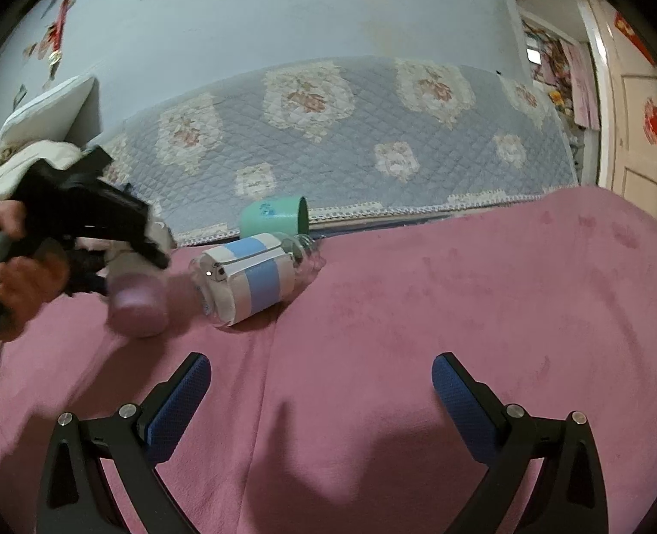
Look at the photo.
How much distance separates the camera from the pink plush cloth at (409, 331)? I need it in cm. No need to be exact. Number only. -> 19
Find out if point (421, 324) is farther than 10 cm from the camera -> Yes
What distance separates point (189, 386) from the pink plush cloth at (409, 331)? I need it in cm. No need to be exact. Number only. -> 16
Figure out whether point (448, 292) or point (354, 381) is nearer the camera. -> point (354, 381)
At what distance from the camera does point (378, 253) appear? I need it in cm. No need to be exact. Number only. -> 34
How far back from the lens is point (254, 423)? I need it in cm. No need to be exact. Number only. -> 16
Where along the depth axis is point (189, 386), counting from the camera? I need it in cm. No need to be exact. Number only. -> 8
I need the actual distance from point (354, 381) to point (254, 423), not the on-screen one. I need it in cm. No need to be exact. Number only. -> 8
